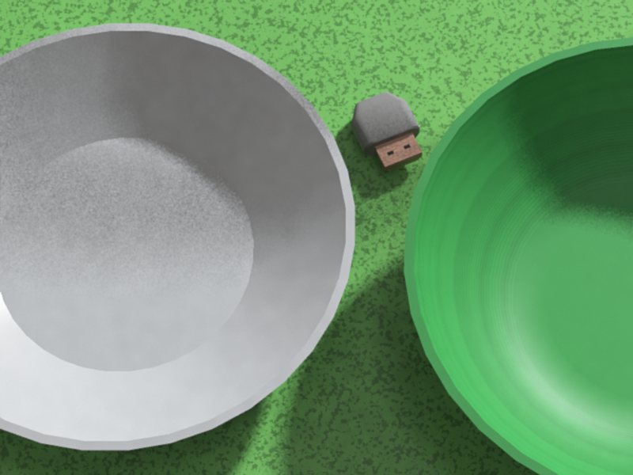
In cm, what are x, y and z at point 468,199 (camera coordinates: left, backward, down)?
(-5.0, -59.9, -1.2)

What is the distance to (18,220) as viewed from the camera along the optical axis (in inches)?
24.21

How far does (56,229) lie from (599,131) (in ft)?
0.61

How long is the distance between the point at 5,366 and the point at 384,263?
0.13m

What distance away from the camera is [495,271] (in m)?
0.60

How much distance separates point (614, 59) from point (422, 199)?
0.09 metres

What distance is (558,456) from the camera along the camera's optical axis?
1.832 feet

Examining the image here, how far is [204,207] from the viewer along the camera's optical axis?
2.023 ft

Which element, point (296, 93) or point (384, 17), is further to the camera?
point (384, 17)

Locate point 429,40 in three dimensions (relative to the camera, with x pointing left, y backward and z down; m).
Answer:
(-0.040, -0.649, -0.070)

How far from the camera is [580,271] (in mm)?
605

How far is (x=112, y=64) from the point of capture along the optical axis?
62.6cm

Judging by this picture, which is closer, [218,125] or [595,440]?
[595,440]

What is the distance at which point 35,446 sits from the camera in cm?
58.4

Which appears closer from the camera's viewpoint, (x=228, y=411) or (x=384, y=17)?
(x=228, y=411)

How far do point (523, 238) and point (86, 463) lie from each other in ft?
0.53

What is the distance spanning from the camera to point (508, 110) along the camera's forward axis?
1.978 ft
